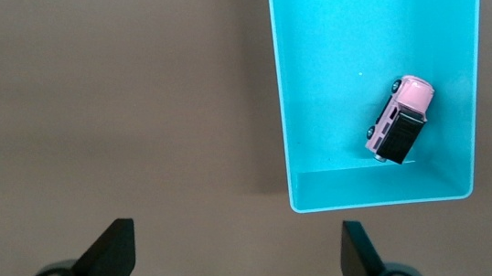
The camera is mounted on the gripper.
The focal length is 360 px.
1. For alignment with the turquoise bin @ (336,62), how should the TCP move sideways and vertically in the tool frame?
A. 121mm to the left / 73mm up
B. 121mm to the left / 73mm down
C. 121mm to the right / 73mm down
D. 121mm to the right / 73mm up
D
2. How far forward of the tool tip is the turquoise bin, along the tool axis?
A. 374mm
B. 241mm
A
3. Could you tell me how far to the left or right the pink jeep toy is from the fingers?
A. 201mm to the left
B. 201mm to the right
B
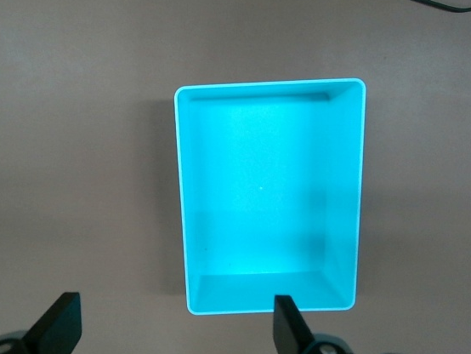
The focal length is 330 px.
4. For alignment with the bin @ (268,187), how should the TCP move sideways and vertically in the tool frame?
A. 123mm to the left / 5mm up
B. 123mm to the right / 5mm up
B
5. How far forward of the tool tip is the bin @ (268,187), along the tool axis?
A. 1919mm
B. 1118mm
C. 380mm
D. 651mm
C
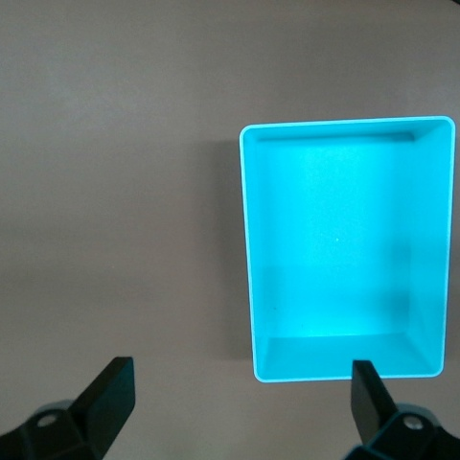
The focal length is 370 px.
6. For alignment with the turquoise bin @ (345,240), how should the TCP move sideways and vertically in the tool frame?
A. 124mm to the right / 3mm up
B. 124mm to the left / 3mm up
A
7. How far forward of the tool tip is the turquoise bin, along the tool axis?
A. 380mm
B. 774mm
A
